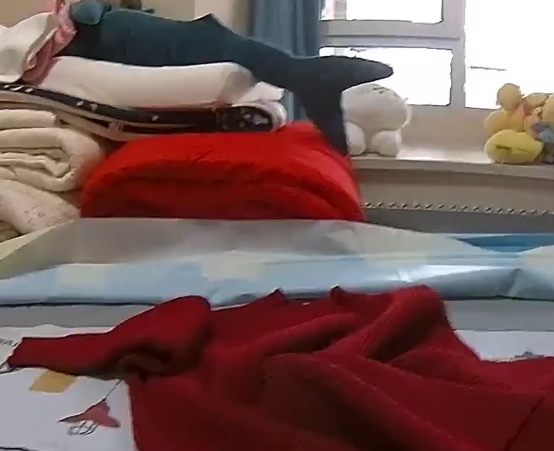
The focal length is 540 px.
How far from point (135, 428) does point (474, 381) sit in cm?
36.7

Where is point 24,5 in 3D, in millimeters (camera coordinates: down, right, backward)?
(-793, -899, -1649)

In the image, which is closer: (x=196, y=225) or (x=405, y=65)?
(x=196, y=225)

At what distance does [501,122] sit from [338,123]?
63.8 cm

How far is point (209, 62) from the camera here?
123.4 cm

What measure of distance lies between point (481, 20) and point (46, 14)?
1.744 meters

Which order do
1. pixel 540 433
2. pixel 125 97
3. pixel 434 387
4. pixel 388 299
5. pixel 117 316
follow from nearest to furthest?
pixel 540 433
pixel 434 387
pixel 388 299
pixel 117 316
pixel 125 97

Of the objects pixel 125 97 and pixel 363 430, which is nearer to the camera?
pixel 363 430

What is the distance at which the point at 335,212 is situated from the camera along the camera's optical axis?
1039mm

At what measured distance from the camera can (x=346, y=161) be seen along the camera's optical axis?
3.935 ft

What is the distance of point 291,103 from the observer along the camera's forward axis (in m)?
1.253

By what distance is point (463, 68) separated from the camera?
7.277 ft

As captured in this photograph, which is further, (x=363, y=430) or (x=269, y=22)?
(x=269, y=22)

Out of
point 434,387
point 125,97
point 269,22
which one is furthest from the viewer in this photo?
point 269,22

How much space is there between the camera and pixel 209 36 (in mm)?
1243

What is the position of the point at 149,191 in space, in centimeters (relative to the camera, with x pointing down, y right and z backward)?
(-7.3, -25.1, -105.8)

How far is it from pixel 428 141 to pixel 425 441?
1.432 metres

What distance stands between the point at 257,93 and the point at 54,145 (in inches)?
18.36

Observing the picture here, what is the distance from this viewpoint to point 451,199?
1471 mm

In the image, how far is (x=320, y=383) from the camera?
50.2 cm

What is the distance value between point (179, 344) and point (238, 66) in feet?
2.554

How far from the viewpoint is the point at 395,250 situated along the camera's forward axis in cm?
101.5

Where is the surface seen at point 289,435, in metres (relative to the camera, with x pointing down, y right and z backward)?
(0.194, 0.008, -0.484)
